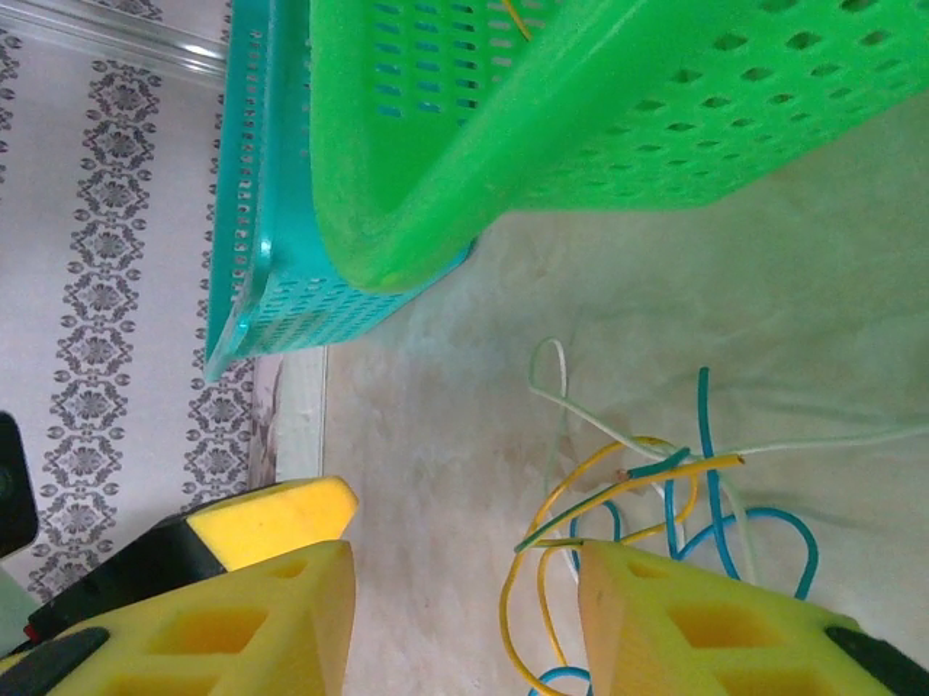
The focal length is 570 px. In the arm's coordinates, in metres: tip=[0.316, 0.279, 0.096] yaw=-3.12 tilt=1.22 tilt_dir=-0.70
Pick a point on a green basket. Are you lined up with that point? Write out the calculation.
Green basket: pixel (411, 122)
Where the gripper would land if lowered straight down: (791, 542)
Gap right in the image ≈ -0.046 m
Gap up in the image ≈ 0.113 m
Image right, in the arm's axes = (cos(yaw), sin(yaw)) = (cos(-3.12), sin(-3.12)) = (-1.000, -0.022)
Image up, in the arm's axes = (-sin(yaw), cos(yaw)) = (0.022, -1.000)
Move = gap right × image right + gap up × image up = -0.046 × (-1.000, -0.022) + 0.113 × (0.022, -1.000) = (0.048, -0.112) m
Target = tip + move = (0.316, 0.279) + (0.048, -0.112) = (0.364, 0.167) m
Distance to move = √(0.048² + (-0.112)²) = 0.122 m
Lined up (within 0.02 m)? 0.122 ≥ 0.02, so no
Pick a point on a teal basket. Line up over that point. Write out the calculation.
Teal basket: pixel (253, 297)
Where the gripper would land if lowered straight down: (791, 542)
Gap right in the image ≈ -0.135 m
Gap up in the image ≈ 0.084 m
Image right, in the arm's axes = (cos(yaw), sin(yaw)) = (cos(-3.12), sin(-3.12)) = (-1.000, -0.022)
Image up, in the arm's axes = (-sin(yaw), cos(yaw)) = (0.022, -1.000)
Move = gap right × image right + gap up × image up = -0.135 × (-1.000, -0.022) + 0.084 × (0.022, -1.000) = (0.137, -0.081) m
Target = tip + move = (0.316, 0.279) + (0.137, -0.081) = (0.453, 0.198) m
Distance to move = √(0.137² + (-0.081)²) = 0.159 m
Already lined up (within 0.02 m)? 0.159 ≥ 0.02, so no
